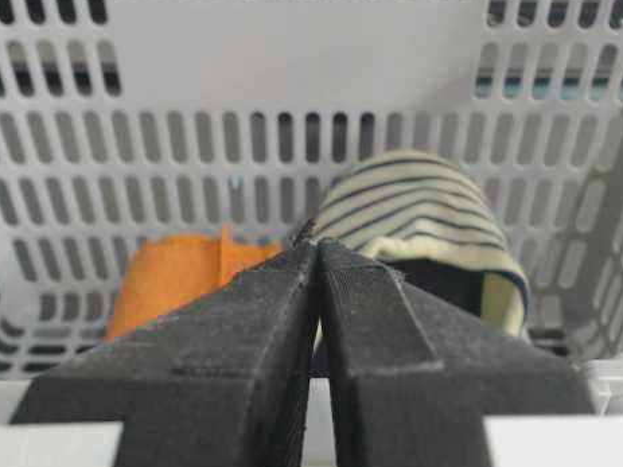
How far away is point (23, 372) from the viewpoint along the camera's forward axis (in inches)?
21.74

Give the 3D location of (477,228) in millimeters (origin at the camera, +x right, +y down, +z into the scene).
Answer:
(82, -3, 425)

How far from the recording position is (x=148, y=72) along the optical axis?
1.604 feet

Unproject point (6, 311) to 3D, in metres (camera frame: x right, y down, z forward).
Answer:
(-0.203, 0.052, 0.574)

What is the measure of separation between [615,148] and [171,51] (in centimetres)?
27.4

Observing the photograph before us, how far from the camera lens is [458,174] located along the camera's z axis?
0.493 meters

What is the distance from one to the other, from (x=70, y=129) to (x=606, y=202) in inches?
13.26

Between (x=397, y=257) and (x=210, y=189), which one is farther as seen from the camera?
(x=210, y=189)

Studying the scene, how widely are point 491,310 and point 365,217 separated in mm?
82

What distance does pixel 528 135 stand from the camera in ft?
1.730

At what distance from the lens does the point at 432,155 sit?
1.675 ft

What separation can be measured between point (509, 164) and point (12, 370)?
0.338 metres

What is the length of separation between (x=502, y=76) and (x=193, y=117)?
7.20 inches

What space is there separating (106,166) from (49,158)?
0.040m

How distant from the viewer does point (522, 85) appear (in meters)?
0.496

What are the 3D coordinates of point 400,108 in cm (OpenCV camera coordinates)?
(5.2, -7.4, 50.4)

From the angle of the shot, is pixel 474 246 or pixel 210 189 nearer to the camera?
pixel 474 246

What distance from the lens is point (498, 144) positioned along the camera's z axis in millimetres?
532

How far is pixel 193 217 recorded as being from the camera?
56.9 centimetres

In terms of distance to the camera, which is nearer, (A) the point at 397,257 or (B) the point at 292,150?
(A) the point at 397,257

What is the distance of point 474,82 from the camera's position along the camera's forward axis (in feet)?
1.617
